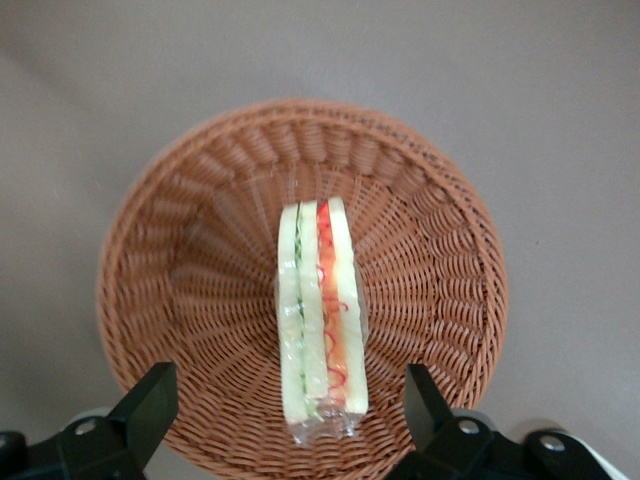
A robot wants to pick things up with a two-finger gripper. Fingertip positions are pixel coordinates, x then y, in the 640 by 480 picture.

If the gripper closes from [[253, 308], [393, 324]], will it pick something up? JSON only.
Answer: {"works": true}

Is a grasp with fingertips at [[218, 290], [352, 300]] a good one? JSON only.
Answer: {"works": false, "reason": "finger_hits_object"}

